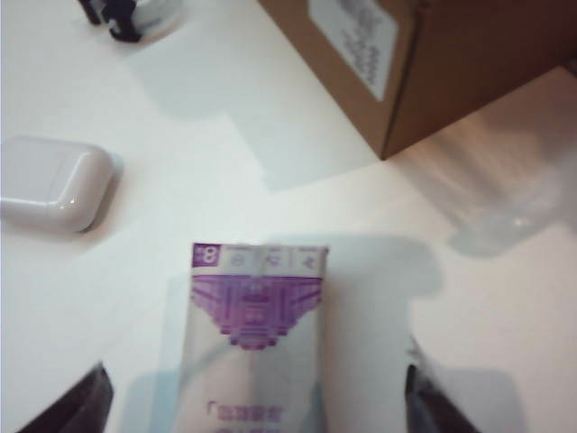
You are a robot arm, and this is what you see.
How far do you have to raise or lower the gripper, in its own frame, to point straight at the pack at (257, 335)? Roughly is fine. It's 2 centimeters down.
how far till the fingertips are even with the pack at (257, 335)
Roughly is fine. Approximately 4 centimeters.
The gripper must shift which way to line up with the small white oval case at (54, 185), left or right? Left, I think.
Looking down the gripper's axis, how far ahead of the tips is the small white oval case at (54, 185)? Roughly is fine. That'd be 10 centimeters.
